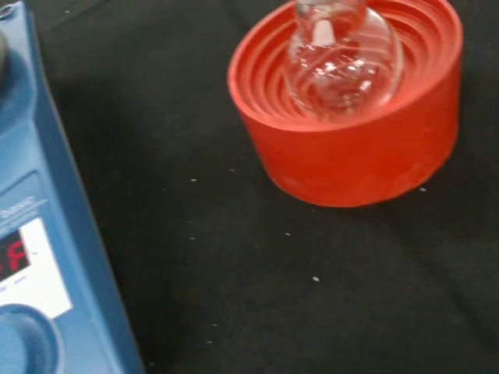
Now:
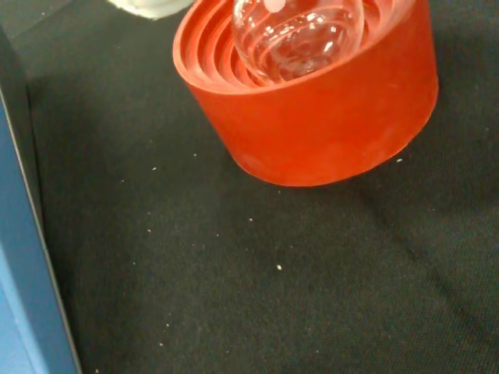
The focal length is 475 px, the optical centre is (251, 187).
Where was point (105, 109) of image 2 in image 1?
[141, 118]
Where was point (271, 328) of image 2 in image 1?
[311, 332]
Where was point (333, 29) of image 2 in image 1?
[372, 71]
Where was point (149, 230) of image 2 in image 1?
[192, 238]
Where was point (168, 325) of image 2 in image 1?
[214, 325]
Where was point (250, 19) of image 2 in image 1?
[303, 59]
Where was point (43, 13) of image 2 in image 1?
[67, 11]
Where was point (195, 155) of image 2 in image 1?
[232, 170]
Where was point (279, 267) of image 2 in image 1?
[316, 279]
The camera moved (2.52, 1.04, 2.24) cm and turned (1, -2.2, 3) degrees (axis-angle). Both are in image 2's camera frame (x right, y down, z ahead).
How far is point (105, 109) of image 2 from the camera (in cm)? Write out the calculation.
Same point in image 1: (141, 118)
Lens distortion: small
With the camera's turn undone = (141, 118) rotated by (-1, 2.2, -3) degrees = (157, 132)
Disparity in x = 157 - 105 = 52 px
Pixels from centre = 157 - 251 = -94 px
Depth = (focal length * move right - pixels from centre * move ahead) / disparity = (475 * 2.52 - (-94) * 2.24) / 52 = (1197 - (-210.56)) / 52 = 1407.56 / 52 = 27.1 cm
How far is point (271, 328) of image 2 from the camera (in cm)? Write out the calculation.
Same point in image 1: (311, 332)
Lens distortion: small
With the camera's turn undone = (311, 332) rotated by (-1, 2.2, -3) degrees = (338, 338)
Disparity in x = 338 - 271 = 67 px
Pixels from centre = 338 - 251 = 87 px
Depth = (focal length * move right - pixels from centre * move ahead) / disparity = (475 * 2.52 - 87 * 2.24) / 67 = (1197 - 194.88) / 67 = 1002.12 / 67 = 15.0 cm
